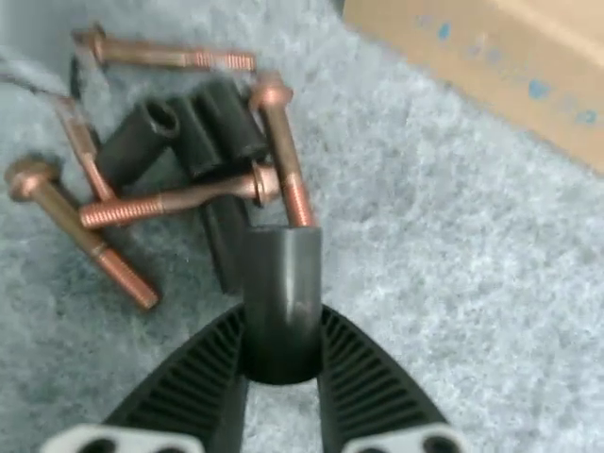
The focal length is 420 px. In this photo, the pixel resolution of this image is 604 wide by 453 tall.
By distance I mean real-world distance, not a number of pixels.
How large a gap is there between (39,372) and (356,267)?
0.12 meters

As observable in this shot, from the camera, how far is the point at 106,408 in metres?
0.15

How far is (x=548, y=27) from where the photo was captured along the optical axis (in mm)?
154

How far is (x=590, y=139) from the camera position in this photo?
19.0 centimetres

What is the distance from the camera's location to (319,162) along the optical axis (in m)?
0.18

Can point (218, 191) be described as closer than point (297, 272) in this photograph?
No

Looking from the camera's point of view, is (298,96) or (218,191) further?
(298,96)

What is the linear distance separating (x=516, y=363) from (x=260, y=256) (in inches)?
4.84

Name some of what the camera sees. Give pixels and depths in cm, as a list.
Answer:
- bolts (171,205): 16.4 cm
- black sleeve (283,264): 10.5 cm
- box wall (490,65): 18.4 cm

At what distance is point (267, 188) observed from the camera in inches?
6.59

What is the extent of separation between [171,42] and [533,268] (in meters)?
0.18

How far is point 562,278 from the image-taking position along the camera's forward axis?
0.588ft

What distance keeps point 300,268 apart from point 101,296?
9.8 centimetres

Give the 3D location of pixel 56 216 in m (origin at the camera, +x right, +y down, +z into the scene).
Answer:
(-0.097, -0.004, 0.161)

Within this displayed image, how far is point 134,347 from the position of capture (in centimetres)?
16.0

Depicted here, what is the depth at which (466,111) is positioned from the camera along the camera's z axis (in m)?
0.20

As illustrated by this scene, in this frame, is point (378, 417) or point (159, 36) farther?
point (159, 36)

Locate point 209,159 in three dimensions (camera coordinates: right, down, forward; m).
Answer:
(-0.040, -0.026, 0.164)
